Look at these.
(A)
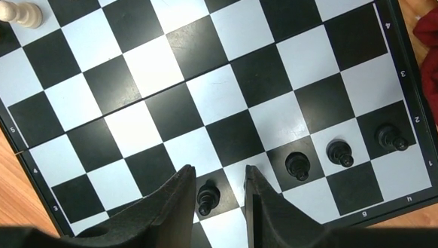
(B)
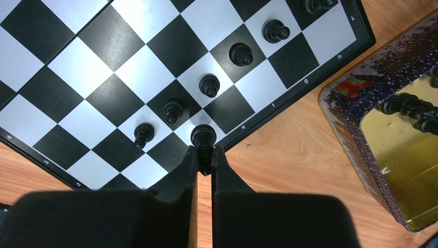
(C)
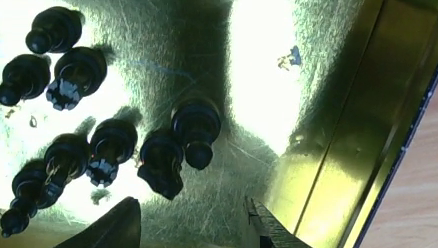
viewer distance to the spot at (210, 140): 16.9 centimeters.
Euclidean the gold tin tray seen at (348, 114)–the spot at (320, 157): 2.3 centimeters.
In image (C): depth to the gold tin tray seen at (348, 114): 17.4 centimeters.
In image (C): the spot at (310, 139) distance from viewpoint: 18.1 centimeters.
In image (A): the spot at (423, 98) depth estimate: 20.0 centimeters.
